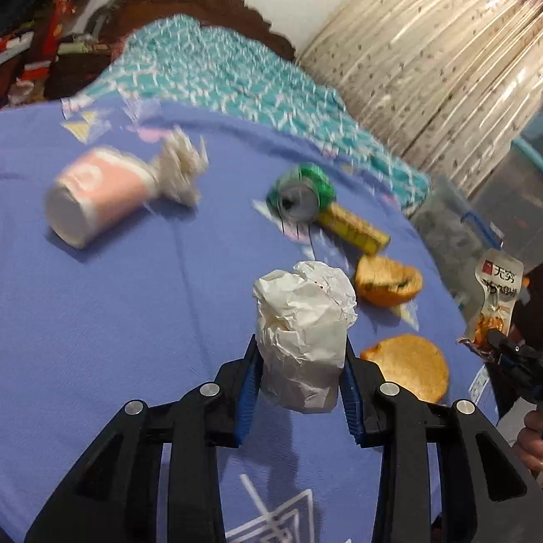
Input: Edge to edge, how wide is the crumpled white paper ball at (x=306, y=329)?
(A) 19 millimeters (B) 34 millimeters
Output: B
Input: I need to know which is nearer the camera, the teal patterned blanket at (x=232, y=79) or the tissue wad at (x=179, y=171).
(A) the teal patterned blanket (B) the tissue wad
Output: B
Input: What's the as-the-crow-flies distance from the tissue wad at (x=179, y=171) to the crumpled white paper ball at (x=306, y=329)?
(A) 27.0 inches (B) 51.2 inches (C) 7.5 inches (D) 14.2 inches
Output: C
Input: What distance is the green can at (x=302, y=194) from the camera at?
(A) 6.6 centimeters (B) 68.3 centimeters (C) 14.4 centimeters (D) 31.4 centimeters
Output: D
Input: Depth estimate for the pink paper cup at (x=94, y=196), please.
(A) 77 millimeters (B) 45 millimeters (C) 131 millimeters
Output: C
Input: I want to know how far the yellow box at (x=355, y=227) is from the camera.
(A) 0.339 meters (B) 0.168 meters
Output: A
